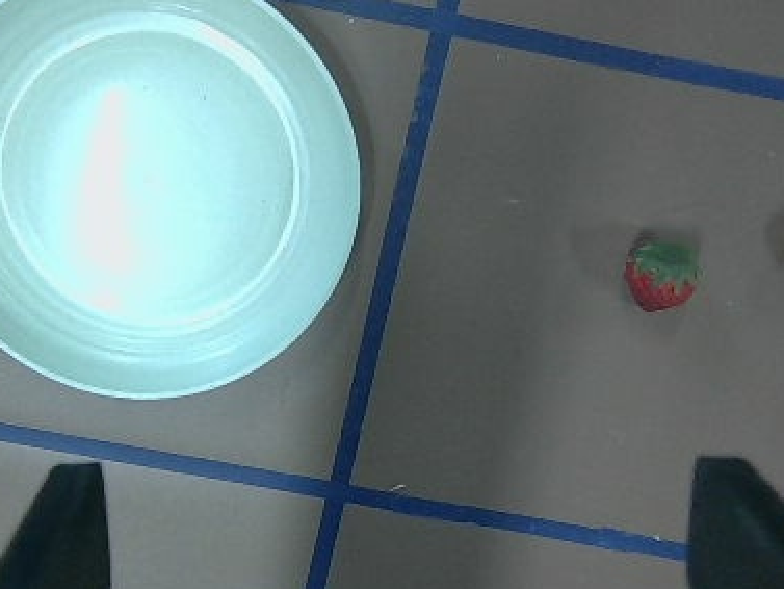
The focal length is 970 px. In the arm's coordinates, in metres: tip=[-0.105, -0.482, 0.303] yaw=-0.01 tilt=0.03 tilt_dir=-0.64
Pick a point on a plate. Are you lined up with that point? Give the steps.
Plate: at (136, 165)
Going straight down, the gripper lands at: (353, 195)
Offset right in the picture: about -0.098 m
Offset up in the picture: about 0.013 m
Picture right, in the arm's axes = (cos(yaw), sin(yaw)) = (cos(-0.01), sin(-0.01)) = (1.000, -0.010)
Picture up, in the arm's axes = (-sin(yaw), cos(yaw)) = (0.010, 1.000)
Move = offset right * picture right + offset up * picture up = -0.098 * (1.000, -0.010) + 0.013 * (0.010, 1.000) = (-0.098, 0.014) m
Goal = tip + move = (-0.105, -0.482) + (-0.098, 0.014) = (-0.203, -0.468) m
Distance to move = sqrt((-0.098)^2 + 0.014^2) = 0.099 m
Lined up (within 0.02 m)? 0.099 >= 0.02, so no
